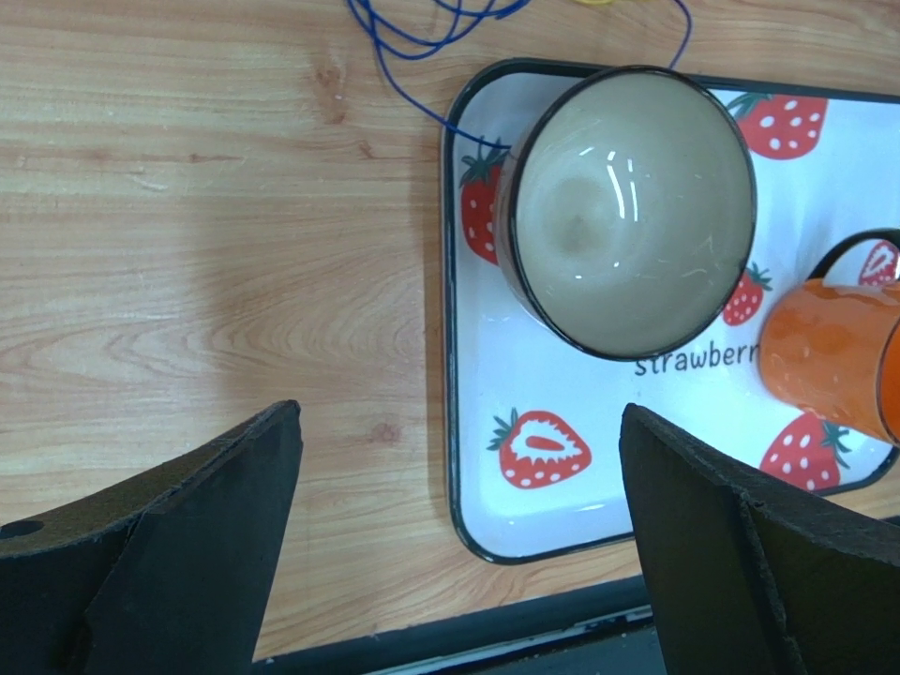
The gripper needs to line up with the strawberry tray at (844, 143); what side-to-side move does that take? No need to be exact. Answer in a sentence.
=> Measured sideways from the fingers, the position of the strawberry tray is 24 centimetres right.
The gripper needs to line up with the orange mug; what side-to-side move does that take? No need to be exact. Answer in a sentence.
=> Measured sideways from the fingers, the position of the orange mug is 22 centimetres right.
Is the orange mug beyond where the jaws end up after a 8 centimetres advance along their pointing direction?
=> yes
